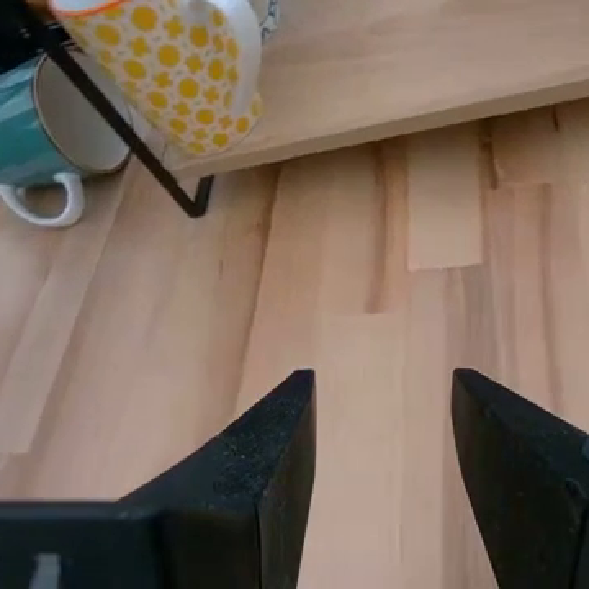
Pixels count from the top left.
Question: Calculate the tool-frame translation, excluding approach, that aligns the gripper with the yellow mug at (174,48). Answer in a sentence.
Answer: The planar move that aligns the end effector with the yellow mug at (174,48) is 9.5 cm left and 8.0 cm up.

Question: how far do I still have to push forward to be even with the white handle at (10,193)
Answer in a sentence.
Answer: Ignoring sideways offset, the white handle at (10,193) is ahead of the fingertips along the tool axis by 34.1 cm.

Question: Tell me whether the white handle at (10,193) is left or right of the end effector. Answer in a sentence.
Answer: To bring the tool in line with the white handle at (10,193), nudge it left.

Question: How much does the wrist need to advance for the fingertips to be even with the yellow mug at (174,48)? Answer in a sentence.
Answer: The approach-axis offset between the TCP and the yellow mug at (174,48) is 19.9 cm.

